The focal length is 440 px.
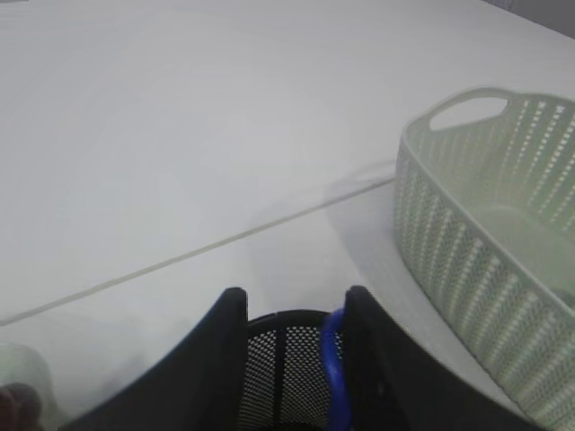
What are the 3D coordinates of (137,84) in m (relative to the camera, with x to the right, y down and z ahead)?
(-0.166, -0.127, 0.487)

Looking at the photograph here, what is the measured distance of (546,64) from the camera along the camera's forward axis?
1.865 feet

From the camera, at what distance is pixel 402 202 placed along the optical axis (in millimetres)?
285

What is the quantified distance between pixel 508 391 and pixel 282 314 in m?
0.158

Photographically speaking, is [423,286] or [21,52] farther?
[21,52]

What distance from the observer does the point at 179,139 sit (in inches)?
16.38

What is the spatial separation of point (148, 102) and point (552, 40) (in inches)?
21.86

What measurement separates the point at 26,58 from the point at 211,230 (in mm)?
363

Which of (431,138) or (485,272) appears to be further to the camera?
(431,138)

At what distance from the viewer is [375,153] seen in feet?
1.349

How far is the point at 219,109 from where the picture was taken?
45.9cm

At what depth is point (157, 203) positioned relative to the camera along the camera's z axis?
13.83 inches

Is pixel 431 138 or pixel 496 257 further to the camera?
pixel 431 138

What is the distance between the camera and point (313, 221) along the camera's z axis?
34.4 centimetres

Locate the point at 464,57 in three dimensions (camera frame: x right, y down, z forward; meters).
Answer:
(0.227, -0.184, 0.572)

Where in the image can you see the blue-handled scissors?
(332, 372)

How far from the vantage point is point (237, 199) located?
1.173ft

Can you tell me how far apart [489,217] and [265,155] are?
0.640 ft
